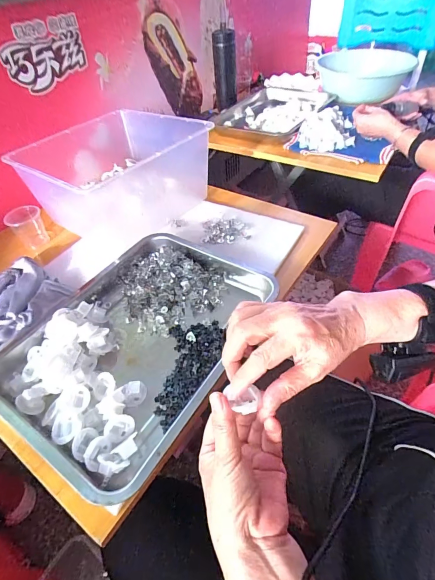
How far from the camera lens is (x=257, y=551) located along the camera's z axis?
0.819ft

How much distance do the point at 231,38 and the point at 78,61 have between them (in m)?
0.527

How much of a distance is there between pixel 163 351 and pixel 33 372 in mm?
172

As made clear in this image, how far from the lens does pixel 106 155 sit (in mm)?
831

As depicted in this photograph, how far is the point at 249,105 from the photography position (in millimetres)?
1049

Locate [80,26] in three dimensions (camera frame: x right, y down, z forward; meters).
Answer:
(-0.300, -0.576, 0.719)

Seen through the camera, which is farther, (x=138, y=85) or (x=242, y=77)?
(x=242, y=77)

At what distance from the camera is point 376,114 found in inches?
32.19

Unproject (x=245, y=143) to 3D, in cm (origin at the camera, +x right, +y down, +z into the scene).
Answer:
(8.1, -42.0, 94.2)

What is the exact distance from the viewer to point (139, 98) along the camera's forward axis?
894mm

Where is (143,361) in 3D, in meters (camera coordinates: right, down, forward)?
(-0.105, 0.102, 0.467)

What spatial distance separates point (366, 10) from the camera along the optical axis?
114.1cm

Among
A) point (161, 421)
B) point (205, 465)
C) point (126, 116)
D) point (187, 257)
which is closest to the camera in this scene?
point (205, 465)

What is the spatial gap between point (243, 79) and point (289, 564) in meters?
1.222

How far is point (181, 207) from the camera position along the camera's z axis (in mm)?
730

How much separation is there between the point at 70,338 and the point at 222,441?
0.915 feet

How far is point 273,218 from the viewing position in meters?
0.683

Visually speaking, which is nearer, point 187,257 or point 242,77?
point 187,257

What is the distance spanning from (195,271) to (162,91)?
25.76 inches

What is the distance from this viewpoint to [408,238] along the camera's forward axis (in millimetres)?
895

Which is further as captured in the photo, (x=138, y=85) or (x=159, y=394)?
(x=138, y=85)

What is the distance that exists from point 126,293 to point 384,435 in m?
0.424

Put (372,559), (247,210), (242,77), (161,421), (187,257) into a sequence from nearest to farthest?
(372,559)
(161,421)
(187,257)
(247,210)
(242,77)
